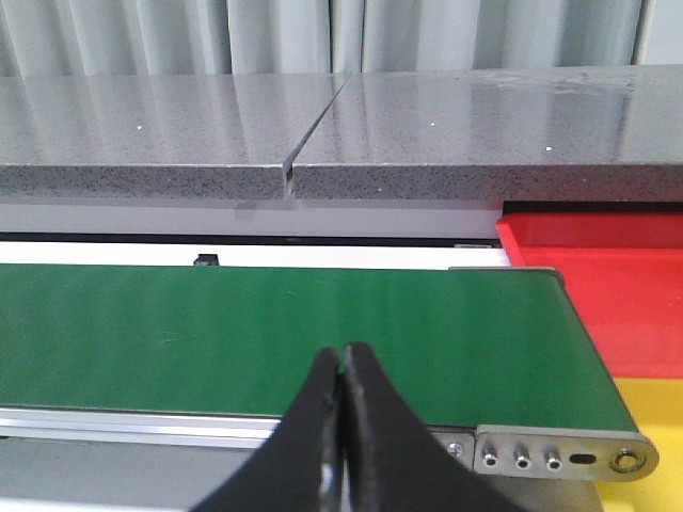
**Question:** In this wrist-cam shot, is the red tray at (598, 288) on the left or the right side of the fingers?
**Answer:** Right, as far as I can tell.

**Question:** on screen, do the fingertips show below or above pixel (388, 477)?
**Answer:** The fingertips appear above pixel (388, 477) in the 2D image.

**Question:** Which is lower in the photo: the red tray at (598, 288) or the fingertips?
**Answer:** In the photo, the fingertips appear lower than the red tray at (598, 288).

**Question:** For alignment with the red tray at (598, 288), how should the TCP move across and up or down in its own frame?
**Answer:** The gripper should go 22.9 cm to the right and 13.5 cm down.

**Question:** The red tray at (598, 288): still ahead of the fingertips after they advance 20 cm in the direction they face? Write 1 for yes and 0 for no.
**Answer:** 1

